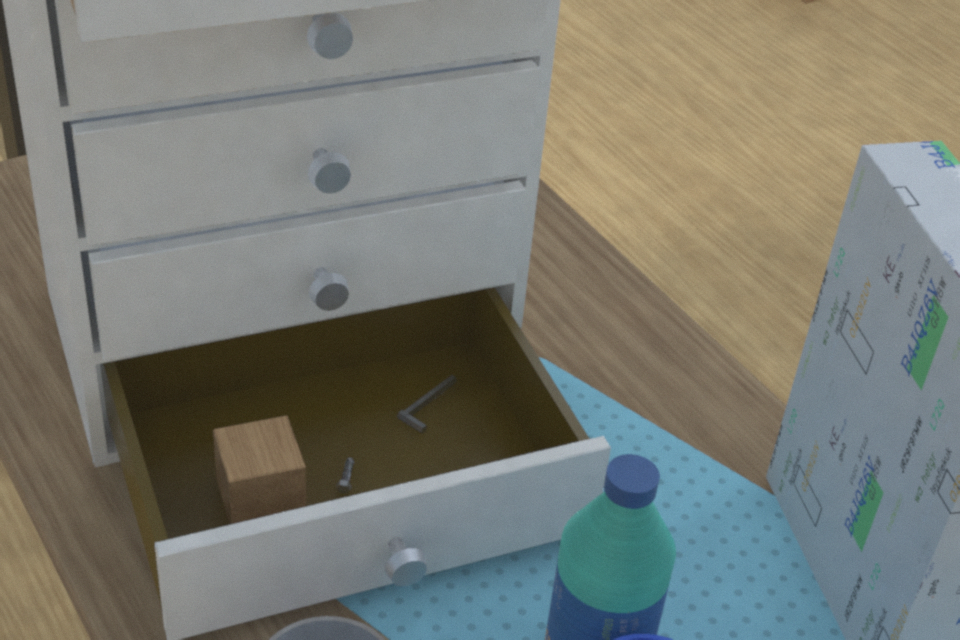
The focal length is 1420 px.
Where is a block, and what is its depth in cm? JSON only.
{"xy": [259, 469], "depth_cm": 96.2}
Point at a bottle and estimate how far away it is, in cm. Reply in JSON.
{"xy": [614, 560], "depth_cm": 80.5}
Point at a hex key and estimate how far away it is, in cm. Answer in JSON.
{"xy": [422, 403], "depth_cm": 109.1}
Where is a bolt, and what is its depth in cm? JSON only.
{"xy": [346, 476], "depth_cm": 102.4}
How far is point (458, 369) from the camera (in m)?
1.132
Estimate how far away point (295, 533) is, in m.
0.893
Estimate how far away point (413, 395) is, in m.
1.105
